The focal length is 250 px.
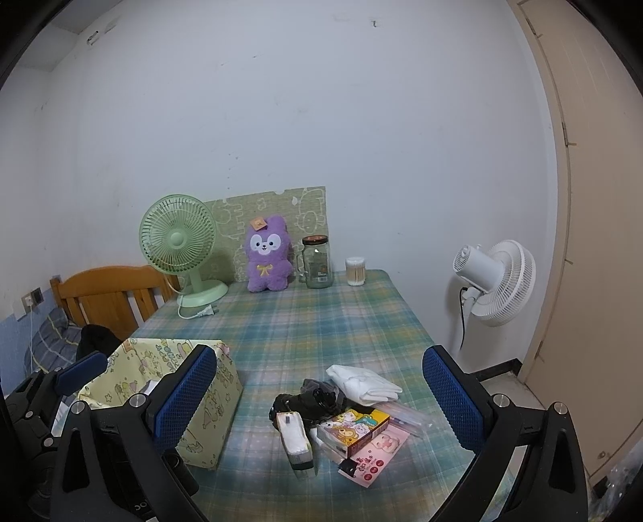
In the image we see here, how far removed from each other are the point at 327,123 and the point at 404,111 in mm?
262

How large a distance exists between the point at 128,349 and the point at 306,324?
0.366 meters

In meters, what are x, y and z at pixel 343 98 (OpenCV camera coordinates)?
(0.075, -0.558, 0.628)

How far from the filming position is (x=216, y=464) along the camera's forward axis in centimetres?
21.5

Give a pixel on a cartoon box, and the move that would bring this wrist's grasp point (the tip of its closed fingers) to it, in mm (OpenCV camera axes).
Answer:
(354, 428), offset (38, 132, 107)

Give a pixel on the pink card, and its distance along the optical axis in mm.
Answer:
(376, 454), 224 mm

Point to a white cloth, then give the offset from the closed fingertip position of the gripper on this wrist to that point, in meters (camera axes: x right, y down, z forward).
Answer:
[364,384], offset (0.052, 0.092, 0.144)

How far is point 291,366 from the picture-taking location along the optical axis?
1.337ft

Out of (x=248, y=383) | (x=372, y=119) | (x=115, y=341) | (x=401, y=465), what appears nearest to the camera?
(x=401, y=465)

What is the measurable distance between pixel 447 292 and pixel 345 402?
0.738 metres

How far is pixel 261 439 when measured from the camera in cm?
26.6

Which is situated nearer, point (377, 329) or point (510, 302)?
point (377, 329)

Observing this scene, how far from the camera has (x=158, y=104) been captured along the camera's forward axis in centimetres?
58.6

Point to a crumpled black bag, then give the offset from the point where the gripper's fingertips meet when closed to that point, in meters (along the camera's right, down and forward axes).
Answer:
(310, 400), offset (-0.011, 0.096, 0.113)

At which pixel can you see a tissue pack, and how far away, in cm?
(295, 440), 19.8 cm

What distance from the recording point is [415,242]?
794 mm

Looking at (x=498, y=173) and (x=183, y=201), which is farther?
(x=498, y=173)

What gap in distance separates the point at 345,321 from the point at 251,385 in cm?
24.6

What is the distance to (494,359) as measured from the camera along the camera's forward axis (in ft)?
3.365

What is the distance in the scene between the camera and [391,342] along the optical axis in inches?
17.35

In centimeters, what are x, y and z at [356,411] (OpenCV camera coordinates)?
(4.6, 16.8, 27.4)

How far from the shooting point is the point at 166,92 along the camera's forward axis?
1.877 feet
